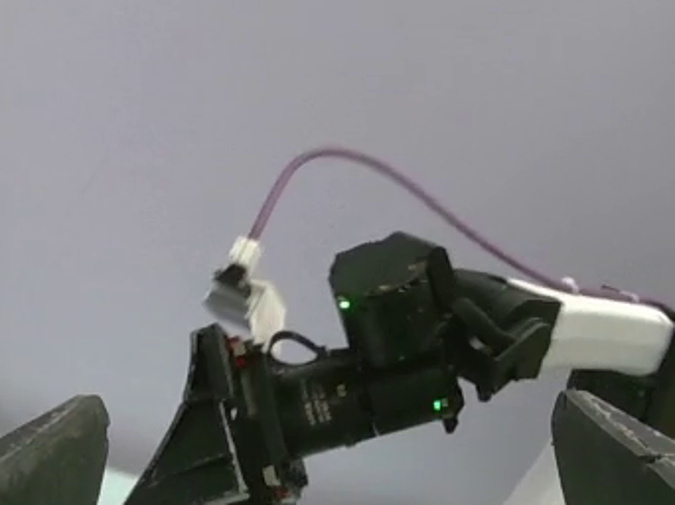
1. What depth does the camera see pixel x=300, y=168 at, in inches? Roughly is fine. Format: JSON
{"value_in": 36}
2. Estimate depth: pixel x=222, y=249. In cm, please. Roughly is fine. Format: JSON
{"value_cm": 96}
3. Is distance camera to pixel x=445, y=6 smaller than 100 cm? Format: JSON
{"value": true}
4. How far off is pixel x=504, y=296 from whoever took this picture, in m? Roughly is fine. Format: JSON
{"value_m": 0.49}
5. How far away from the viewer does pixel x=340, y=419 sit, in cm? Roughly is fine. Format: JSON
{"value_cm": 45}
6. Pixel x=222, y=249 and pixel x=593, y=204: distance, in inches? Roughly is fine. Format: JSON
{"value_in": 17}
